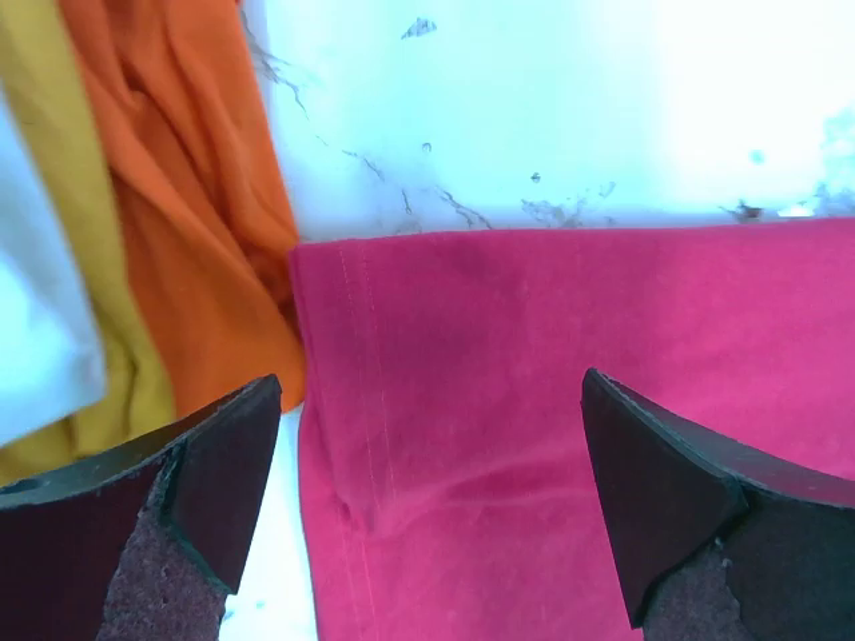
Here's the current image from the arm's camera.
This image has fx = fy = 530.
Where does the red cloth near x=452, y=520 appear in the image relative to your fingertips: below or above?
Below.
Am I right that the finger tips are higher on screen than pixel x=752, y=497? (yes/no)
Yes.
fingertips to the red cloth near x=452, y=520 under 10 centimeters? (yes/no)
Yes.
